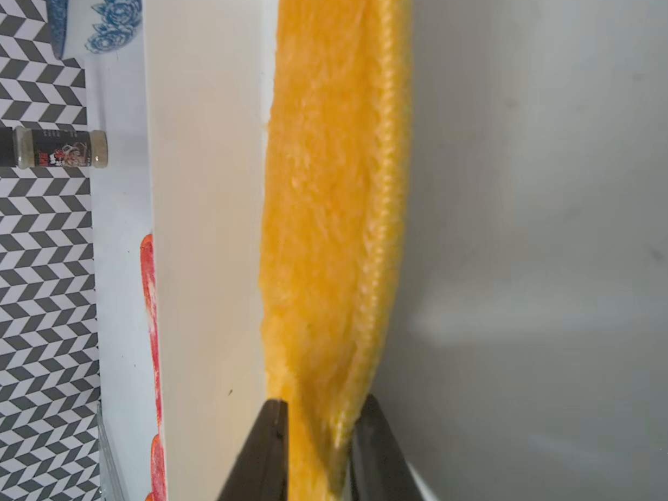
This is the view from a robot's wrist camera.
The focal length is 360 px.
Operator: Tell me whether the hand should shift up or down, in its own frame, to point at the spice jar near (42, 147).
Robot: down
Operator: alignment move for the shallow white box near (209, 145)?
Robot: left by 2.9 centimeters and up by 4.9 centimeters
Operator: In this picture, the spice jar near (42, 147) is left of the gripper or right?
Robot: left
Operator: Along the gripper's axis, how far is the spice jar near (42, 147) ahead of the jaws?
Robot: about 27.6 centimeters
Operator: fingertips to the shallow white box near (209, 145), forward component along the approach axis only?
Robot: about 5.5 centimeters
